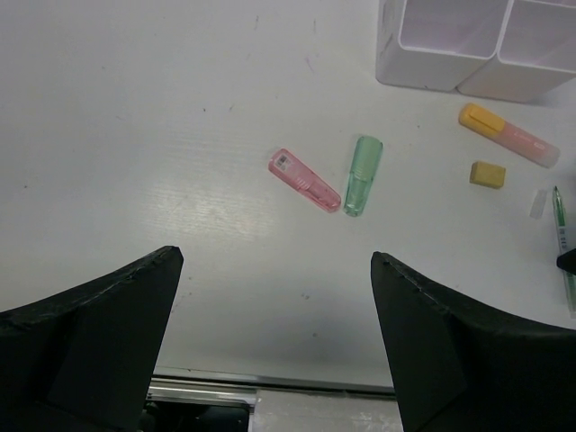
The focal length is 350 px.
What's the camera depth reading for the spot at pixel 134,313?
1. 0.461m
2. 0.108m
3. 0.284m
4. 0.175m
2
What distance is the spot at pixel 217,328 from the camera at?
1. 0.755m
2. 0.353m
2
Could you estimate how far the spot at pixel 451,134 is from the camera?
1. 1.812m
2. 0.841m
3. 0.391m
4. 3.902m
3
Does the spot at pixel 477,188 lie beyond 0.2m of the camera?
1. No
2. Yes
2
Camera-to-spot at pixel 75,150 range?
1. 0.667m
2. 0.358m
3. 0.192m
2
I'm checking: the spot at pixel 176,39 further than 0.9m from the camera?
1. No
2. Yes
1
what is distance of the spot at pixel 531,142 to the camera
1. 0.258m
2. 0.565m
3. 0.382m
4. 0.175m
3
